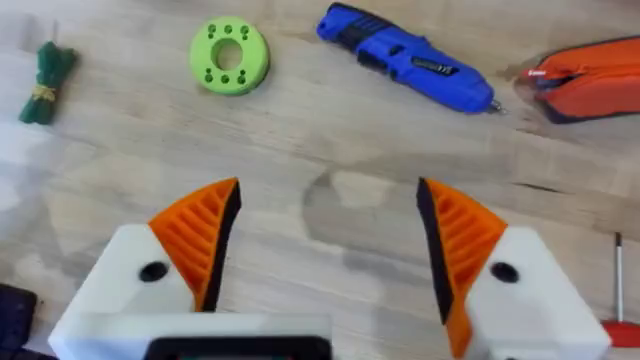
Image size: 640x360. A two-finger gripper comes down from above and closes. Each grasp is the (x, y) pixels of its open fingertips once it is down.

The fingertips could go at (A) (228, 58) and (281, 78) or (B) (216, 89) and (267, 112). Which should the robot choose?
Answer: A

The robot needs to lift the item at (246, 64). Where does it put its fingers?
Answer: [[234, 58], [264, 26]]

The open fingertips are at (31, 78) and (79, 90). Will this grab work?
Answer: Yes

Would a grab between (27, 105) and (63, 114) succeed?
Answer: Yes

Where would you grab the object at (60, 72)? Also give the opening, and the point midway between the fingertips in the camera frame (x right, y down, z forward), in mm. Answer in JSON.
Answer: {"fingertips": [[33, 80], [72, 100]], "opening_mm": 56, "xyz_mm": [-331, -103, 446]}

